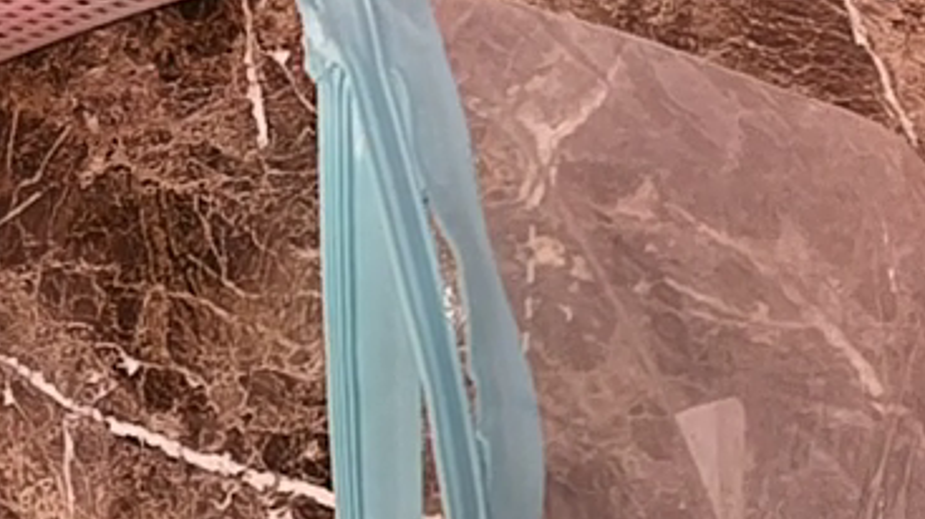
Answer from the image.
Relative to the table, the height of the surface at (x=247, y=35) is 0.0 centimetres.
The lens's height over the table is 26.9 centimetres.
